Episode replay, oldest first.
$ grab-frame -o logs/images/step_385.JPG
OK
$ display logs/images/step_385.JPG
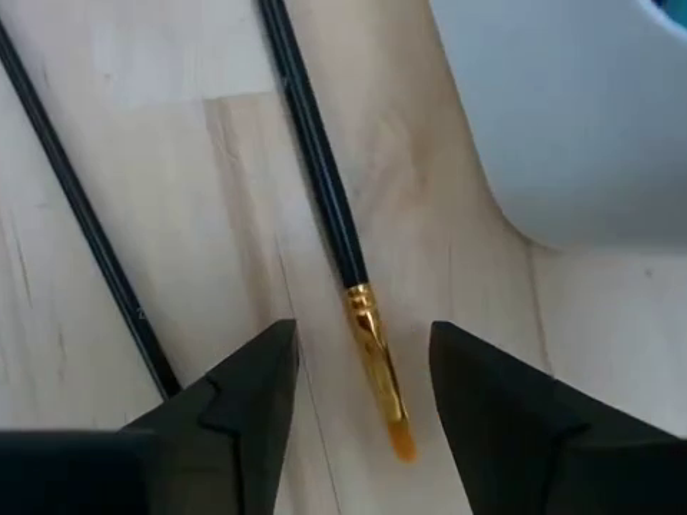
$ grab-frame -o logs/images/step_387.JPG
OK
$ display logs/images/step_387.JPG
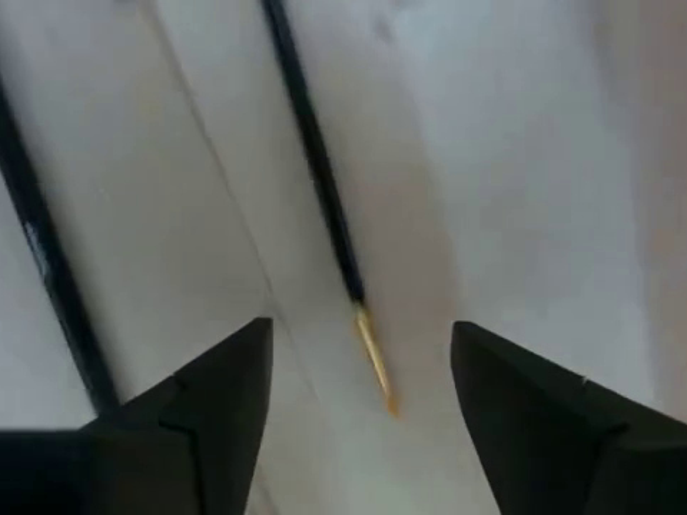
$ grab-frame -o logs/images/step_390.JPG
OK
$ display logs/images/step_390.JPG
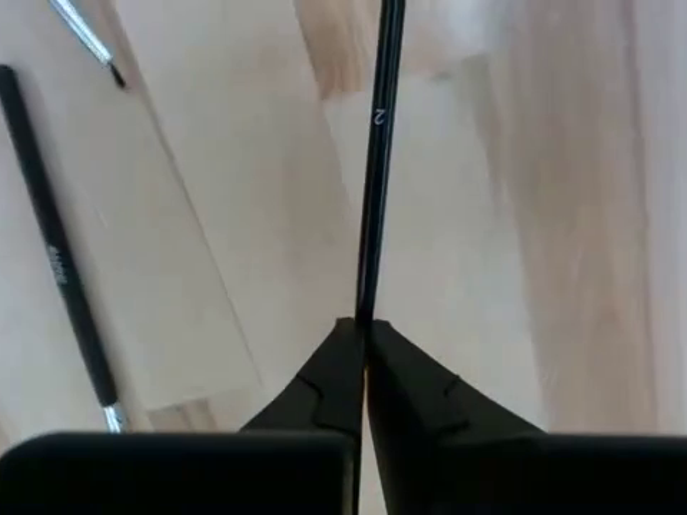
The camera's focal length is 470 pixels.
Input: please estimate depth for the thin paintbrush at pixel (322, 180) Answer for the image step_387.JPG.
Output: 10.3 cm
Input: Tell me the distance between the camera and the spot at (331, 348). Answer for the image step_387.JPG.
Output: 11.7 cm
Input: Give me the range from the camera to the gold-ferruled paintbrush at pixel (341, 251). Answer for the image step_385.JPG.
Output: 11.0 cm
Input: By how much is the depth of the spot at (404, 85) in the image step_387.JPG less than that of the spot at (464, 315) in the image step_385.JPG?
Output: 2.0 cm
